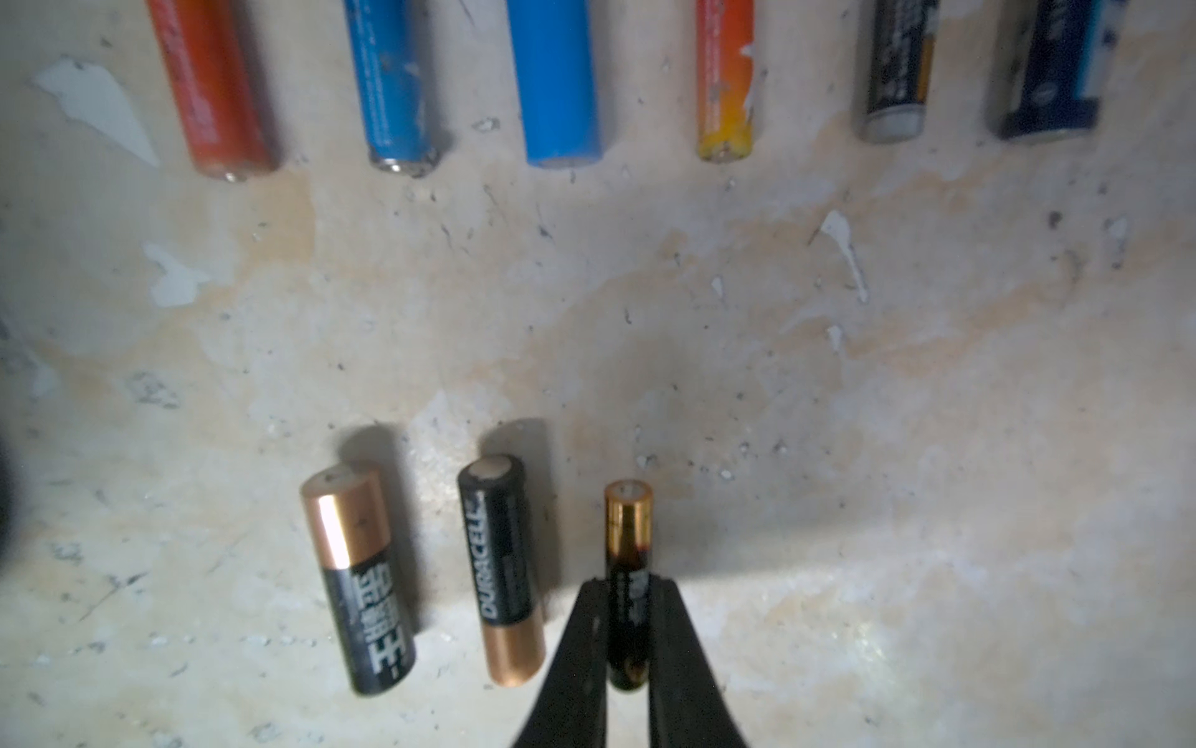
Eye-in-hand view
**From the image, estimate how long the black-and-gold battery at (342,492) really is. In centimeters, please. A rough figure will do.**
close to 5cm

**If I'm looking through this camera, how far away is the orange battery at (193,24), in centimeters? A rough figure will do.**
Somewhere near 6cm.

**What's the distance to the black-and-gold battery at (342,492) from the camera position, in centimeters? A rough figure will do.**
Roughly 8cm.

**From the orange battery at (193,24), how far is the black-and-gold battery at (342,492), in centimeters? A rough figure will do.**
Just about 8cm.

